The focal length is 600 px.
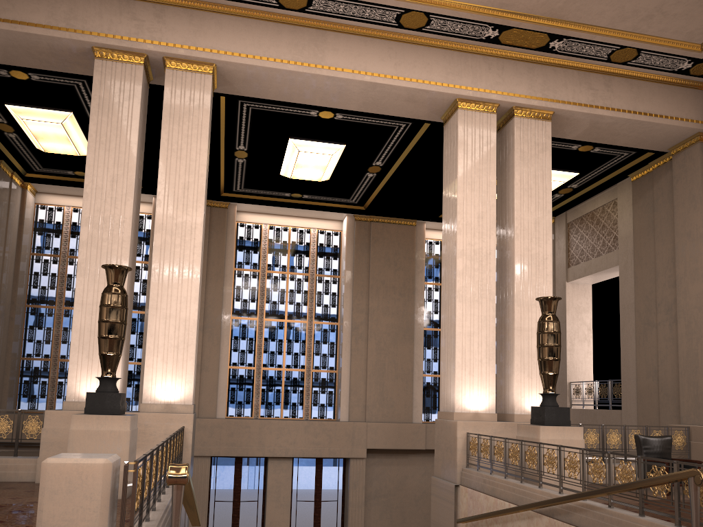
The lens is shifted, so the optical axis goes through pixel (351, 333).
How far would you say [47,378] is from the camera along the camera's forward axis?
49.9ft

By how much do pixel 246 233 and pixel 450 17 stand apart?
8.74 meters

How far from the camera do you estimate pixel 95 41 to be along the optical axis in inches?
351

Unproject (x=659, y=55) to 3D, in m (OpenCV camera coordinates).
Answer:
(5.24, -4.73, 10.30)

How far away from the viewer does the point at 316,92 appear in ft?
33.3

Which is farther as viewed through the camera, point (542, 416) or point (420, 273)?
point (420, 273)

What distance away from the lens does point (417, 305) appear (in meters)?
16.9

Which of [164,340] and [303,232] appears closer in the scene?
[164,340]

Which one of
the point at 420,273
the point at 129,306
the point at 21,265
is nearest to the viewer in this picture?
the point at 129,306

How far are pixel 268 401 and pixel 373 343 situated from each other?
325cm

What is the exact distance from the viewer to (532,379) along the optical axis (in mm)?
9988

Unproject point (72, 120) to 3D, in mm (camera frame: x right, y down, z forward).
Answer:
(-5369, -4090, 11637)

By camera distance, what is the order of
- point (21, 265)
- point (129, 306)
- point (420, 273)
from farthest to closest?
point (420, 273) > point (21, 265) > point (129, 306)

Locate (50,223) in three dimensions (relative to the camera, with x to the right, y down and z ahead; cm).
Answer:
(-778, -283, 1563)

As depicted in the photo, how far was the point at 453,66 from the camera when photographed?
10.1m

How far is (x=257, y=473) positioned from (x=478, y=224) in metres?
9.00

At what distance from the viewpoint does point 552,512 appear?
262 inches

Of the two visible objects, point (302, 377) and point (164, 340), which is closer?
point (164, 340)

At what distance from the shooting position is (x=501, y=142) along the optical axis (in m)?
10.9

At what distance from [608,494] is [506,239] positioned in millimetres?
5895

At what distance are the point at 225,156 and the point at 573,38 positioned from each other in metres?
7.33

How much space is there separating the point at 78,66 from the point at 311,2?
3.83m

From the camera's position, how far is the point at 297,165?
13.2 meters
